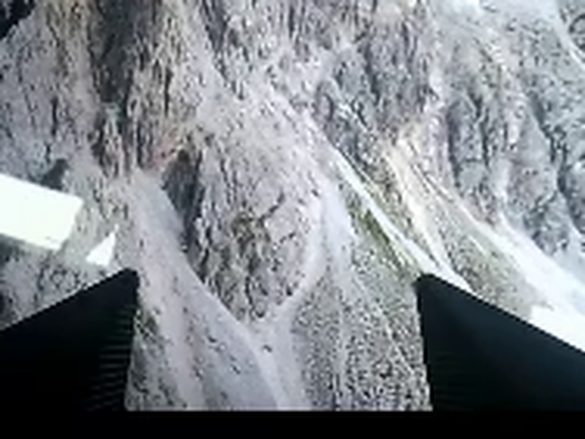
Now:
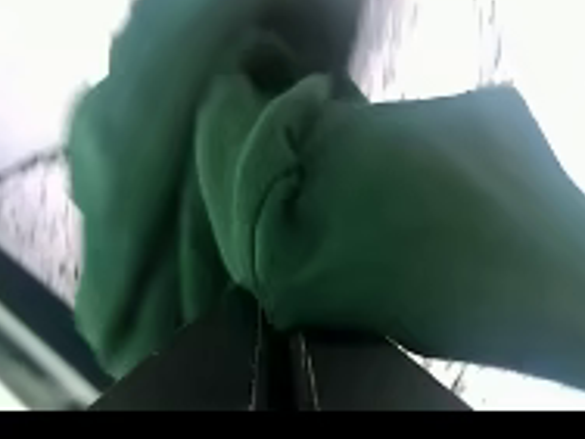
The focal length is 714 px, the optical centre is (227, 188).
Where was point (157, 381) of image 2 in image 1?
on the gripper
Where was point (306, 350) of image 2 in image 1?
on the gripper
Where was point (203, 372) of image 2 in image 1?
on the gripper
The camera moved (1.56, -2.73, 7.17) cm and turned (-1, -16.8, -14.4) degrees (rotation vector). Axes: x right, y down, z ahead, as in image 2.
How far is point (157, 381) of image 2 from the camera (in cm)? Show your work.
Same point in image 1: it moves with the camera, so can't triangulate
Depth ≈ 11.0 cm
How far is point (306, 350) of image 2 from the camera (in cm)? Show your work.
Same point in image 1: it moves with the camera, so can't triangulate
Depth ≈ 12.8 cm
